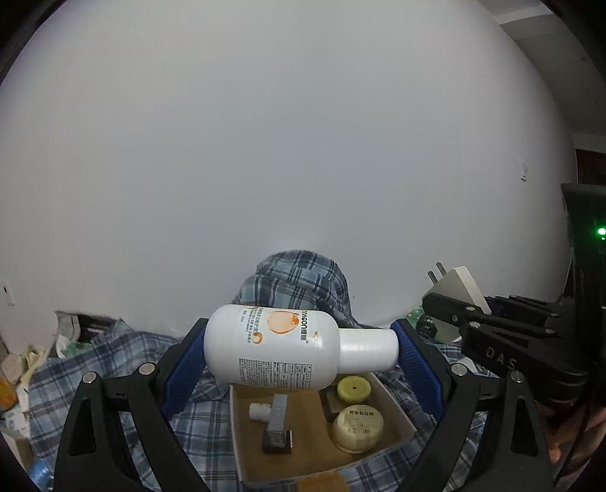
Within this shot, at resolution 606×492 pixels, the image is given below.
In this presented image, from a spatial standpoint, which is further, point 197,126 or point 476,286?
point 197,126

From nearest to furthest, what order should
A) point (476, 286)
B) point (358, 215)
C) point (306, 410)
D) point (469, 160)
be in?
1. point (476, 286)
2. point (306, 410)
3. point (358, 215)
4. point (469, 160)

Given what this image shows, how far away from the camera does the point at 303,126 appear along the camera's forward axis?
0.417 meters

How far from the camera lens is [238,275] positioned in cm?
45.9

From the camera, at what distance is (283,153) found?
0.423 metres

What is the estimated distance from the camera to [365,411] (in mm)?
270

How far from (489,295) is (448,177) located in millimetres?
598

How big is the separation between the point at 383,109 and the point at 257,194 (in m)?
0.358

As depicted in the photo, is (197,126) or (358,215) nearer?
(197,126)

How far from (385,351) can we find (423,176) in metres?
0.561

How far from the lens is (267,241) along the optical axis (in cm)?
46.0

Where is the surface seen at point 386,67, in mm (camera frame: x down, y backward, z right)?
(-470, -413, 210)

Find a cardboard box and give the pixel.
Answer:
(394, 404)

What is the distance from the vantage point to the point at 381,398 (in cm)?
32.0

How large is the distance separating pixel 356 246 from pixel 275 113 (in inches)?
13.17

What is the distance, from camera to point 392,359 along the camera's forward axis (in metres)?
0.094

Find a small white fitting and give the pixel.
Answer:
[523,172]

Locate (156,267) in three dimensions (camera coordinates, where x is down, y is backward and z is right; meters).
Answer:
(0.023, -0.406, -0.297)

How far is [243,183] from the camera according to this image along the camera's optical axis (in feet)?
1.372
